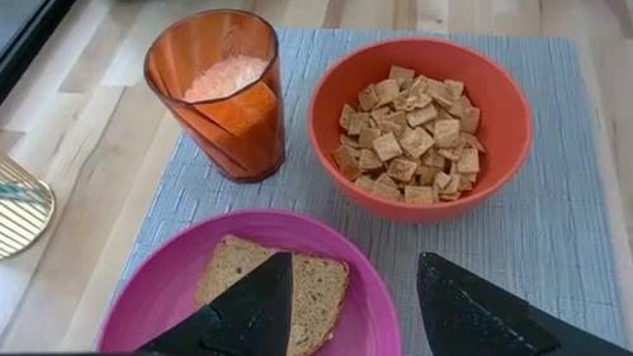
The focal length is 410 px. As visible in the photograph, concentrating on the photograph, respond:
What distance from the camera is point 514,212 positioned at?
1.033 ft

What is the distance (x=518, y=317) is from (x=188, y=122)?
0.779 ft

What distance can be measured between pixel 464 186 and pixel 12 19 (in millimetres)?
2462

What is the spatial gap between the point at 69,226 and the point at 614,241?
42.7cm

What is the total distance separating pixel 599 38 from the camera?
412mm

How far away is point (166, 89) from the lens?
0.950 ft

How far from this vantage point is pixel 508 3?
0.449 meters

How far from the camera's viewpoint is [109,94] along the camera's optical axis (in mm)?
419

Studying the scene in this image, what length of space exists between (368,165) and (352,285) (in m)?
0.090

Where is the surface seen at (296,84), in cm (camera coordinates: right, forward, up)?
(-2.0, 40.6, 9.1)

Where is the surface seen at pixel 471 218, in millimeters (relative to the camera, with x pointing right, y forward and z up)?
(119, 314, -31)

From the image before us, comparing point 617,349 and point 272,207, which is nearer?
point 617,349

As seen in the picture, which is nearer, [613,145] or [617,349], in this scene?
[617,349]

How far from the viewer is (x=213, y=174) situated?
355 mm

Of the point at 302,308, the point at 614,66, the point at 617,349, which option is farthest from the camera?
the point at 614,66

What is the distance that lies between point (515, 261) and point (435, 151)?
0.099 metres

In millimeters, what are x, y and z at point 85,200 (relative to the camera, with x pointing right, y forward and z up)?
(-199, 352, -20)

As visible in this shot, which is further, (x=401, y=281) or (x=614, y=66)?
(x=614, y=66)

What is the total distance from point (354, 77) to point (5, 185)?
290 millimetres

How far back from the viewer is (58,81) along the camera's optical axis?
436mm

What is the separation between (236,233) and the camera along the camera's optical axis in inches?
11.91

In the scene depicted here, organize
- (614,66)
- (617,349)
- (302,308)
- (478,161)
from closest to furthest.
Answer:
1. (617,349)
2. (302,308)
3. (478,161)
4. (614,66)

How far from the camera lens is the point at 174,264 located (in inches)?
11.49
